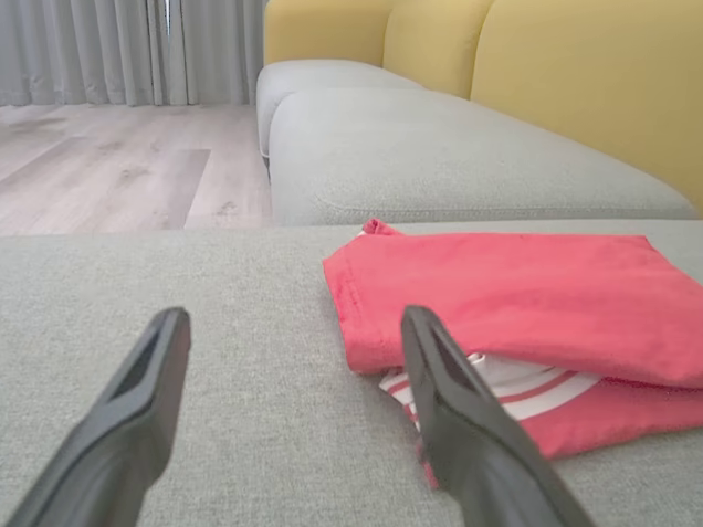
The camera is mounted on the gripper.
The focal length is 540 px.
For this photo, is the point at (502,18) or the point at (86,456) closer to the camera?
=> point at (86,456)
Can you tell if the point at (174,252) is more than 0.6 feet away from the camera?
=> Yes
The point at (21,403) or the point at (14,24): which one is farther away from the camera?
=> point at (14,24)
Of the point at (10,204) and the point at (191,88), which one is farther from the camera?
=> point at (191,88)
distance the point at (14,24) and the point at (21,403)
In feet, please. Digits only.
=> 12.6
